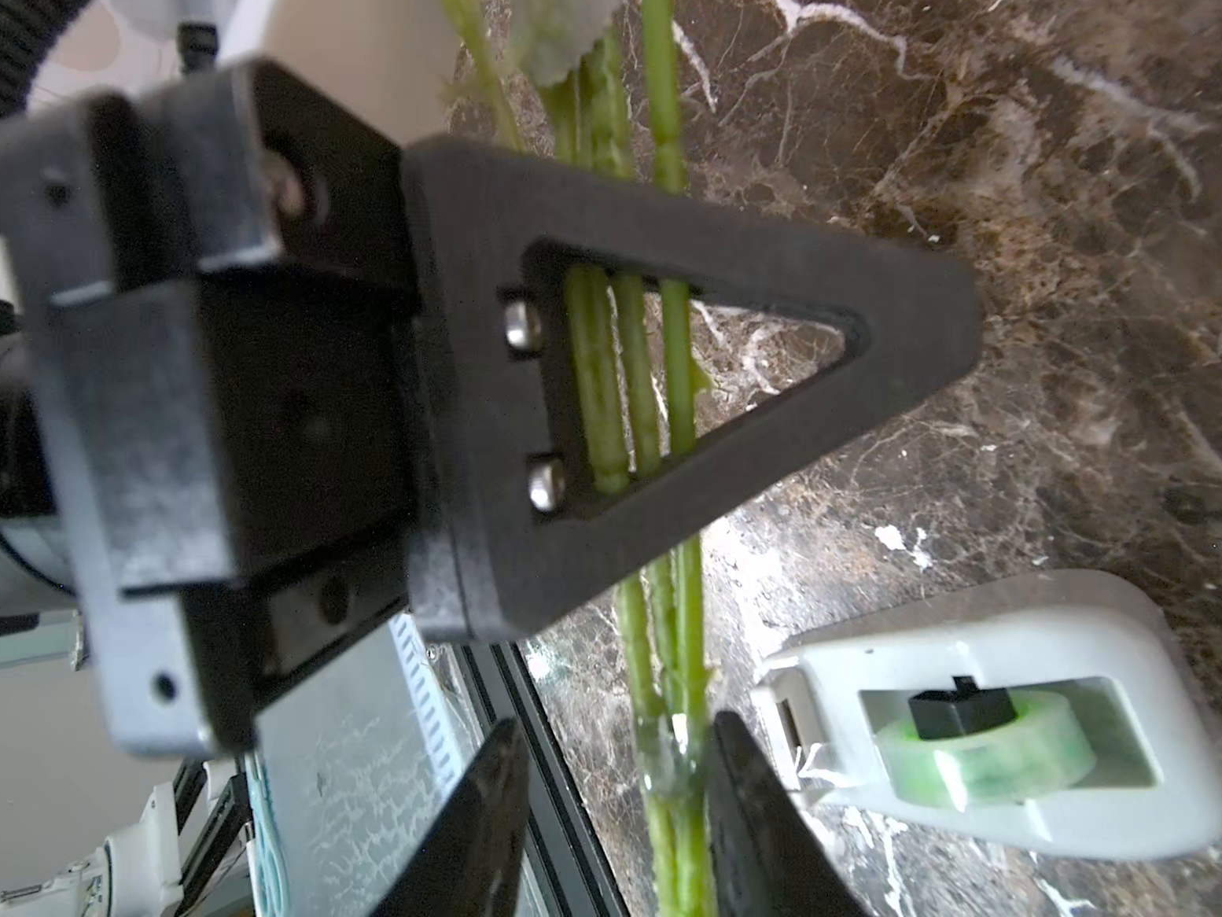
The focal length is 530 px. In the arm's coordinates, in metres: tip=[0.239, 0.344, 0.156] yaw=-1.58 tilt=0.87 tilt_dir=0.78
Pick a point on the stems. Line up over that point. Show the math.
Stems: at (671, 609)
Spot straight below the gripper: (625, 740)
Gap right in the image ≈ 0.011 m
Gap up in the image ≈ 0.023 m
Image right, in the arm's axes = (cos(yaw), sin(yaw)) = (cos(-1.58), sin(-1.58)) = (-0.009, -1.000)
Image up, in the arm's axes = (-sin(yaw), cos(yaw)) = (1.000, -0.009)
Move = gap right × image right + gap up × image up = 0.011 × (-0.009, -1.000) + 0.023 × (1.000, -0.009) = (0.023, -0.011) m
Goal = tip + move = (0.239, 0.344) + (0.023, -0.011) = (0.262, 0.333) m
Distance to move = √(0.023² + (-0.011)²) = 0.025 m
Lined up to begin with (within 0.02 m)? 0.025 ≥ 0.02, so no
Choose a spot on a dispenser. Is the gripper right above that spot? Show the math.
Dispenser: at (1006, 708)
Spot straight below the gripper: (625, 740)
Gap right in the image ≈ 0.049 m
Gap up in the image ≈ -0.009 m (measured in the arm's xy plane; from this camera angle, the point appears above the landing spot)
Image right, in the arm's axes = (cos(yaw), sin(yaw)) = (cos(-1.58), sin(-1.58)) = (-0.009, -1.000)
Image up, in the arm's axes = (-sin(yaw), cos(yaw)) = (1.000, -0.009)
Move = gap right × image right + gap up × image up = 0.049 × (-0.009, -1.000) + (-0.009) × (1.000, -0.009) = (-0.009, -0.049) m
Goal = tip + move = (0.239, 0.344) + (-0.009, -0.049) = (0.230, 0.295) m
Distance to move = √((-0.009)² + (-0.049)²) = 0.050 m
Lined up (within 0.02 m)? 0.050 ≥ 0.02, so no
